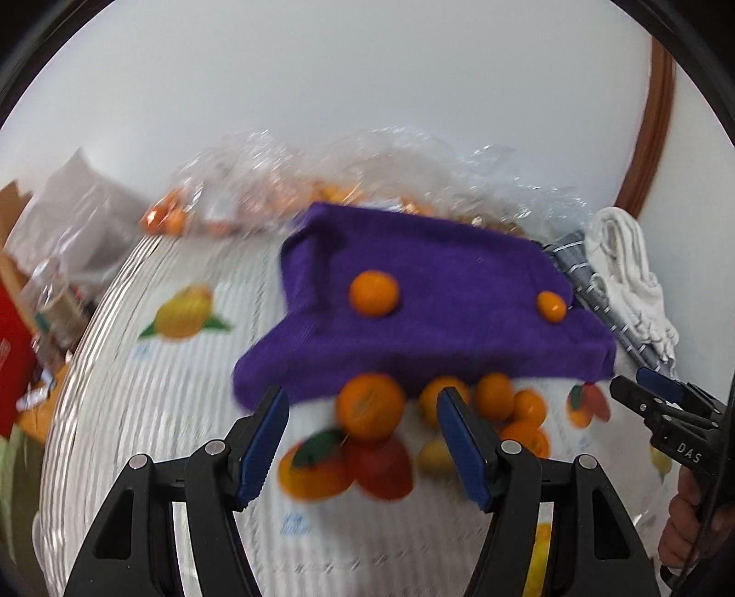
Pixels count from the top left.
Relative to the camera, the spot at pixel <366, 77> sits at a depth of 0.289 metres.
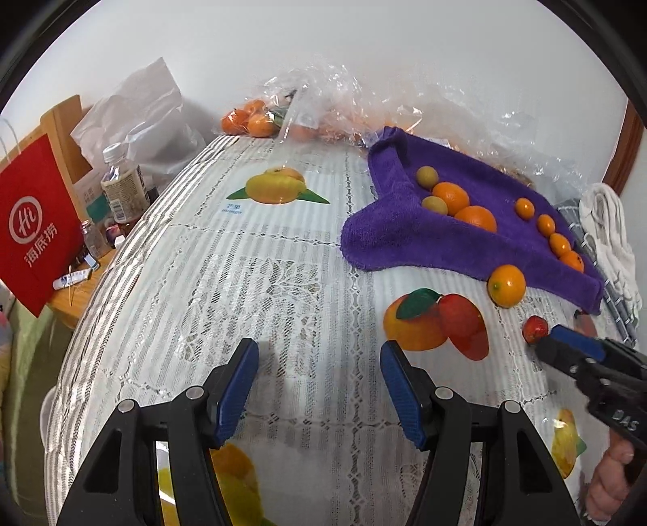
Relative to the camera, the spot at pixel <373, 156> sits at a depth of 0.231 metres.
